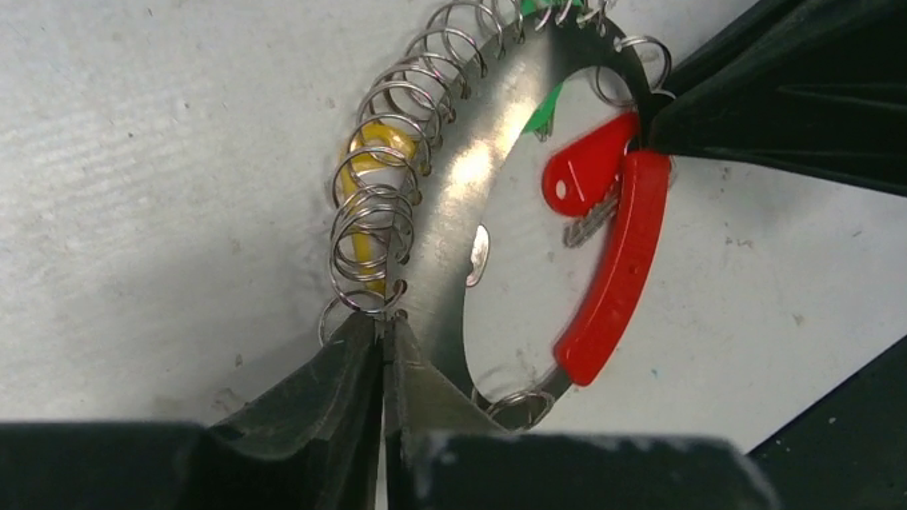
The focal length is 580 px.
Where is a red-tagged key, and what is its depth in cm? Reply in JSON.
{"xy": [580, 168], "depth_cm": 18.5}
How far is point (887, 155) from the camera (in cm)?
15.7
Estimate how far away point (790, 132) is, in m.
0.161
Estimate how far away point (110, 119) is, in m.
0.136
